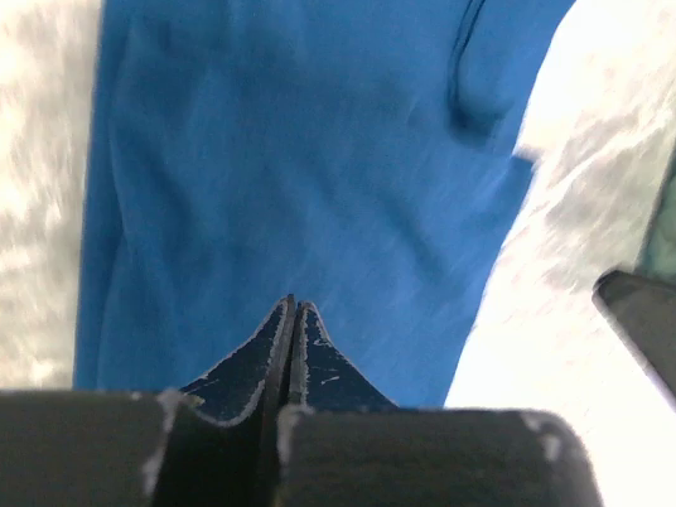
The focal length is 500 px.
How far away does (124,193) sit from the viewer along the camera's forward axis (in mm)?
170

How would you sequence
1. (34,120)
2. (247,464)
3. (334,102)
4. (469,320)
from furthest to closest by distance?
1. (469,320)
2. (334,102)
3. (34,120)
4. (247,464)

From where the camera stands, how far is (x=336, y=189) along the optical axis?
0.701 feet

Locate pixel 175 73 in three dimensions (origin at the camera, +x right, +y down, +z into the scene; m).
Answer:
(-0.055, -0.061, 0.165)

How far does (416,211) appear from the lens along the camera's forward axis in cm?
24.3

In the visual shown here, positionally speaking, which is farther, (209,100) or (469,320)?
(469,320)

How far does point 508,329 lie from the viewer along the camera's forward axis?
37.8 centimetres

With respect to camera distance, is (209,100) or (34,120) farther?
(209,100)

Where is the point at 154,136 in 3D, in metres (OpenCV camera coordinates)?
(-0.063, -0.040, 0.167)

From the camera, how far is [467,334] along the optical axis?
1.011ft

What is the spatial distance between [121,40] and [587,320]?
1.467ft

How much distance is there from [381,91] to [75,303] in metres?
0.15

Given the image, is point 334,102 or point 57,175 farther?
point 334,102

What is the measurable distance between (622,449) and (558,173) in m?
0.51

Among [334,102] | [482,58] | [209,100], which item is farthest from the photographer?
[482,58]

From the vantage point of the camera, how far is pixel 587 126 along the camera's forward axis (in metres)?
0.35

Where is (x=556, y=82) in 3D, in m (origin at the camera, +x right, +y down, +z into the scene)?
(0.135, -0.105, 0.308)

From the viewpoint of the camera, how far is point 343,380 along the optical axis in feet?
0.28

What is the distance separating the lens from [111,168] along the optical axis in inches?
6.54

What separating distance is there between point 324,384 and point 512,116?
0.24 metres

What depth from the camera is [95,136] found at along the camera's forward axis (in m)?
0.16

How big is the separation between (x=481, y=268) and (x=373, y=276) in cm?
7.9
